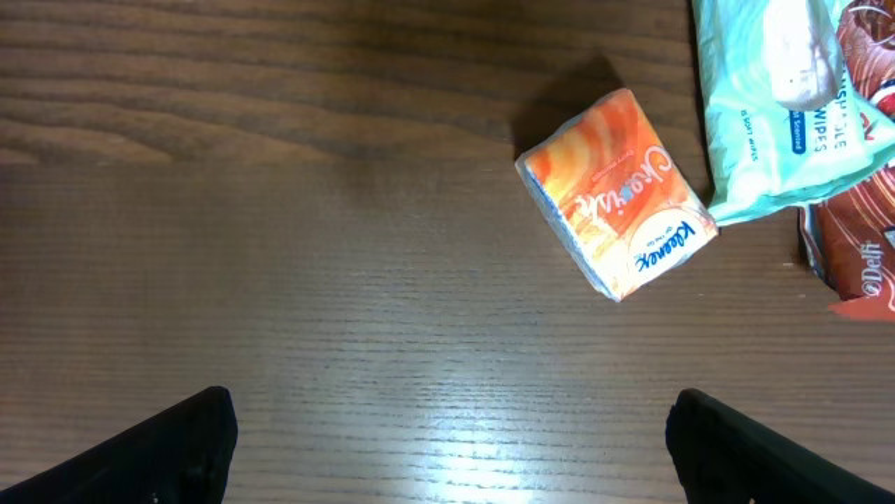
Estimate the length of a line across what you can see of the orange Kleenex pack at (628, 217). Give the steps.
Real size: about 7.3 cm
Endpoints: (567, 122), (663, 272)
Size in pixels = sqrt((663 - 567)^2 + (272 - 122)^2) = 178 px
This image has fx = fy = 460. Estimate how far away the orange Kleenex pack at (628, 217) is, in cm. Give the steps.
Depth = focal length * real size / size in pixels = 460 * 7.3 / 178 = 18.9 cm
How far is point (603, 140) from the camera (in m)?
0.178
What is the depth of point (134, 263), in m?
0.211
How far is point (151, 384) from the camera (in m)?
0.219
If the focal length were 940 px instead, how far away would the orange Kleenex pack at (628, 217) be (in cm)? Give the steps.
Depth = focal length * real size / size in pixels = 940 * 7.3 / 178 = 38.6 cm
